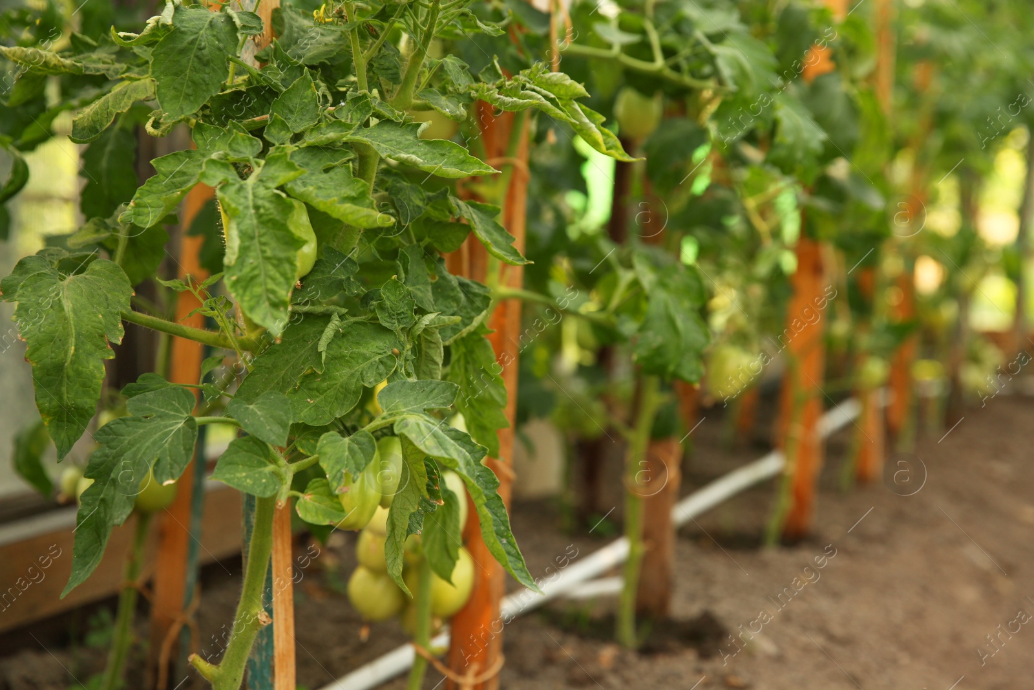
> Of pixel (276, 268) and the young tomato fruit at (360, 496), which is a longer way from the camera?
young tomato fruit at (360, 496)
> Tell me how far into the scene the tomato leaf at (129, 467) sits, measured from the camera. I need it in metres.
0.723
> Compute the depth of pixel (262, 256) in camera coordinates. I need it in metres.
0.663
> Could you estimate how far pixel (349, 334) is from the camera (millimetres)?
756
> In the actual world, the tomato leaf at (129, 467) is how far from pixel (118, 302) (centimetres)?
11.3
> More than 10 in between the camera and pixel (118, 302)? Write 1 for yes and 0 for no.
1
